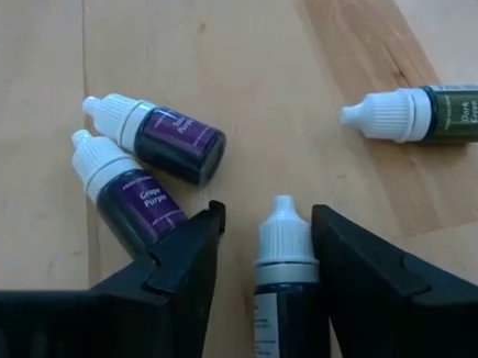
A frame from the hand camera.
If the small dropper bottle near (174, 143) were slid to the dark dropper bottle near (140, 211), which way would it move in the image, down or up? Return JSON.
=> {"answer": "down"}
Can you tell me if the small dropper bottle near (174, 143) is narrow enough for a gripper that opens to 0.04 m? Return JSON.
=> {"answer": true}
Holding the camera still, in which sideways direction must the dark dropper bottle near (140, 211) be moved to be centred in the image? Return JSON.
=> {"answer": "right"}
